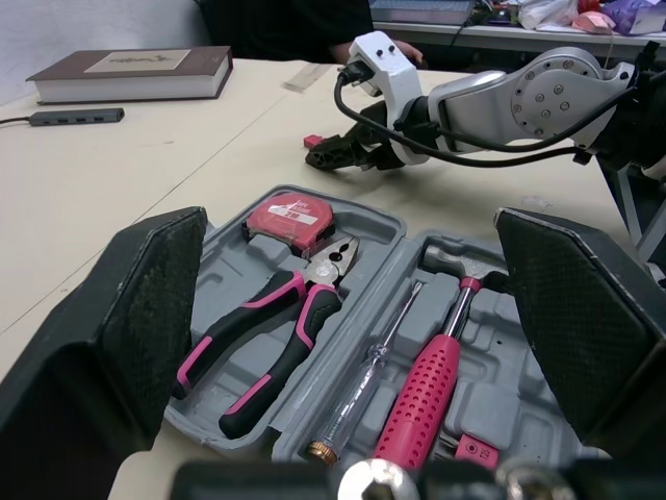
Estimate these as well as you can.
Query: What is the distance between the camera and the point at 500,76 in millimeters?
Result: 285 mm
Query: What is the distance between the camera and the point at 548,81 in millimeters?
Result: 261 mm
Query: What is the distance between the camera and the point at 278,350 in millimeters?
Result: 217 mm
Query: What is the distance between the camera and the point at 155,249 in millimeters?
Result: 70 mm
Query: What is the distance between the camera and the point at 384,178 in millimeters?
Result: 400 mm
